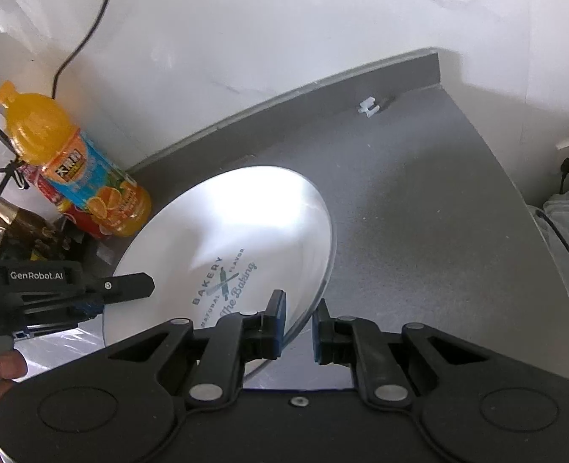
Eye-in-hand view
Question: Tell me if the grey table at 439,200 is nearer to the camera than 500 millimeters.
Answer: yes

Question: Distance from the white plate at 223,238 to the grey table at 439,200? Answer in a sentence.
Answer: It's about 194 millimeters.

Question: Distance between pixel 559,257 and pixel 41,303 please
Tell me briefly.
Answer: 637 millimeters or so.

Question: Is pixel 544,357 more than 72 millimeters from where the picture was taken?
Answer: yes

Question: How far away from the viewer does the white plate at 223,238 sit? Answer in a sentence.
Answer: Its depth is about 215 millimeters.

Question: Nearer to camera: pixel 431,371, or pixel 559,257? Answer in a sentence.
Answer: The closer one is pixel 431,371.

